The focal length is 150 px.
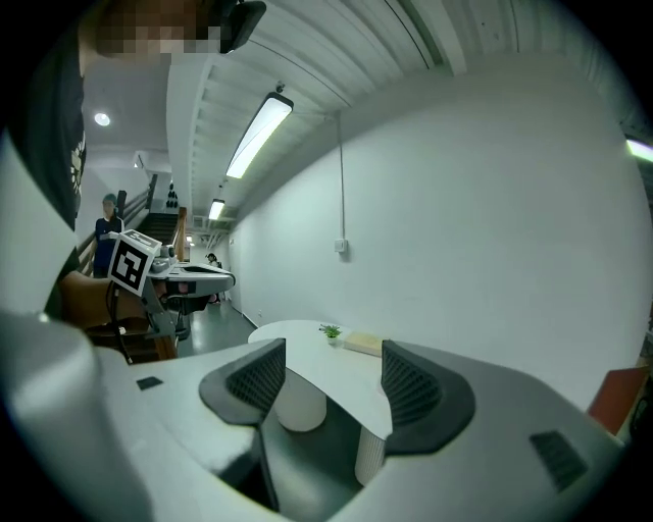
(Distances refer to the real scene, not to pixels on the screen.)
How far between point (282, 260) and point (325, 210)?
29.81 inches

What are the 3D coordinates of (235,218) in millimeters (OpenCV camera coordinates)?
(-2037, -953, 3012)

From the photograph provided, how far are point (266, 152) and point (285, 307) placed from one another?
1777mm

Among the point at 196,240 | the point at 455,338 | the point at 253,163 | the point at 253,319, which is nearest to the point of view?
the point at 455,338

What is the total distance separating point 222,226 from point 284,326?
355.8 cm

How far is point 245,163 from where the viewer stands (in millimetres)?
1209

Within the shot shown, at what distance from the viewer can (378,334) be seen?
0.866m

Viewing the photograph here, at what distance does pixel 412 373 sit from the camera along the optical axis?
0.231 ft

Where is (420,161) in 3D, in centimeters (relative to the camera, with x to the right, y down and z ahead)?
(49.4, -53.8, 66.5)

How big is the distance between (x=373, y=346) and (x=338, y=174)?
44.73 inches

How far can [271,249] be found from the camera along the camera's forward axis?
176.3cm

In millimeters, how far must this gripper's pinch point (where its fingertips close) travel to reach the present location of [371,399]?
531

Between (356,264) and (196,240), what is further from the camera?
(196,240)

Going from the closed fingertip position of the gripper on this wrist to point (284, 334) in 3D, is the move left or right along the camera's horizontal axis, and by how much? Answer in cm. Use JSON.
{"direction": "left", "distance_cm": 26.9}

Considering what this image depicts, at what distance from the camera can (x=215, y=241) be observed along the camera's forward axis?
149.66 inches

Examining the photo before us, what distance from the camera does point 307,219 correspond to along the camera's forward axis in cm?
130.1

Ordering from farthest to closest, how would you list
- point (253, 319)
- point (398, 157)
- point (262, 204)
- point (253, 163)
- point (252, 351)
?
point (253, 319) > point (262, 204) > point (253, 163) > point (398, 157) > point (252, 351)

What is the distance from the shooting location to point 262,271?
6.406 ft

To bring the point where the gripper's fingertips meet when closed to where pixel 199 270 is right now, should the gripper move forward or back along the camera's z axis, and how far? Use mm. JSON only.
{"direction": "forward", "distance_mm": 132}

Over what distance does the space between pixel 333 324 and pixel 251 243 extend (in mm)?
1857

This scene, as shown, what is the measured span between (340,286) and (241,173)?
4.938 feet

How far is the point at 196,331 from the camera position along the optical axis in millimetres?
1952

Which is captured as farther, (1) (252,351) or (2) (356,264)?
(2) (356,264)

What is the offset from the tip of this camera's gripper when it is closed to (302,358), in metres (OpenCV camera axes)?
(-0.116, 0.407, 0.554)

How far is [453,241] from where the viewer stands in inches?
23.39

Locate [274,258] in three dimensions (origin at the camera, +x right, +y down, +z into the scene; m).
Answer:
(-0.608, -0.042, 1.705)

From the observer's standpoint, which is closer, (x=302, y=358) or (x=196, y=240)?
(x=302, y=358)
